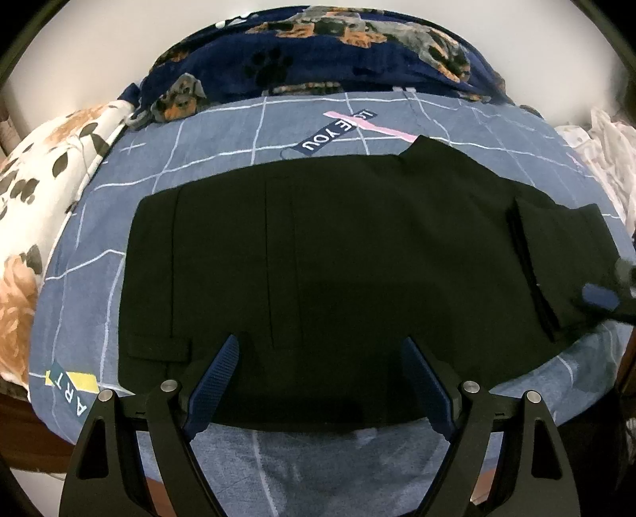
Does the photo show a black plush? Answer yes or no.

no

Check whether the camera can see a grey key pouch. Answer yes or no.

no

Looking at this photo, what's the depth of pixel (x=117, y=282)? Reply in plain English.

16.0 centimeters.

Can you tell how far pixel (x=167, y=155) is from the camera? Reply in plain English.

25.8 centimeters, roughly.

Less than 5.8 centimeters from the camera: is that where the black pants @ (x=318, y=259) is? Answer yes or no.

no

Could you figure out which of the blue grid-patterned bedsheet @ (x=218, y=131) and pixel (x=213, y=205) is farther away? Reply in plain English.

The blue grid-patterned bedsheet @ (x=218, y=131) is farther.

